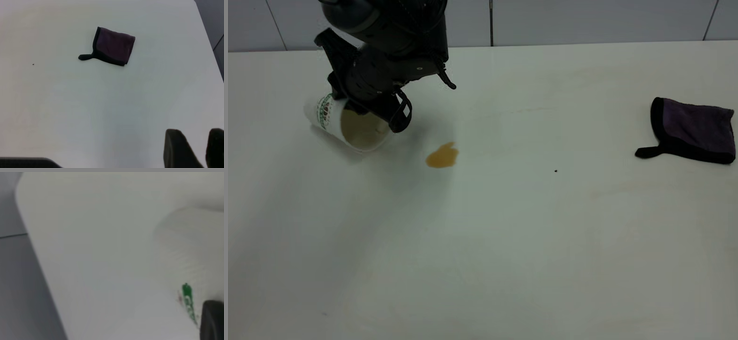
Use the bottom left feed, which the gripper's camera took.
- Distance of point (20, 257) from the lens?
(1) 56.0 cm (2) 85.9 cm
- 1
- Under 30 cm from the camera, point (64, 226)?
(1) No (2) Yes
- 1
- With point (113, 315) as zero, what's the depth of point (38, 296)?
(1) 21.2 cm (2) 14.2 cm (3) 9.5 cm
- 1
- Not the pixel distance, the real one: how far is point (38, 296) from point (22, 337)?
(1) 13.0 cm (2) 21.0 cm (3) 8.0 cm
- 3
- please estimate depth for point (71, 188)
(1) 17.4 cm (2) 35.0 cm
- 2
- Is it more than 71 cm from the camera to point (118, 311)?
(1) Yes (2) No
- 2
- depth from camera for point (22, 337)
(1) 99.6 cm (2) 51.8 cm
- 2
- Can you measure point (71, 188) to point (64, 226)?
(1) 3.8 cm (2) 5.8 cm
- 2
